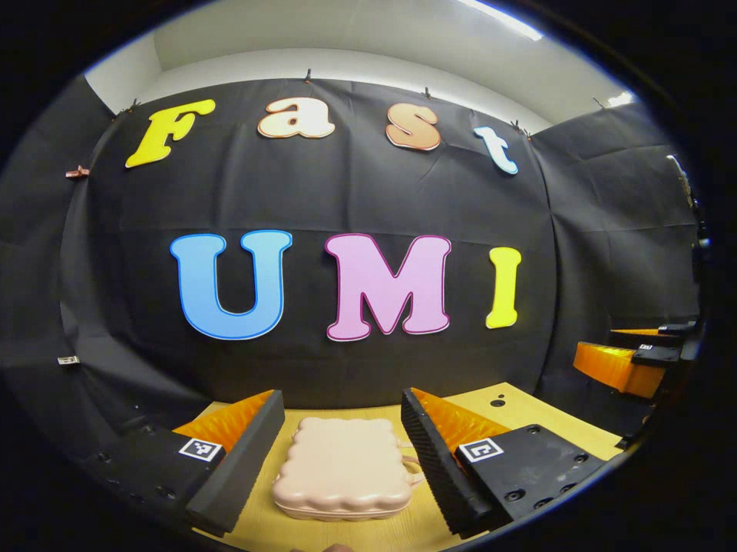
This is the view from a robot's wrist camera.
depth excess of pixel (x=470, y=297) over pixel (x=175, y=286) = 22.8 centimeters.
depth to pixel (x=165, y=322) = 52.7 centimeters.
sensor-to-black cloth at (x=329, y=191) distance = 65.8 centimeters.
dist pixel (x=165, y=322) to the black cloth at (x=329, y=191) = 64.8 centimeters.
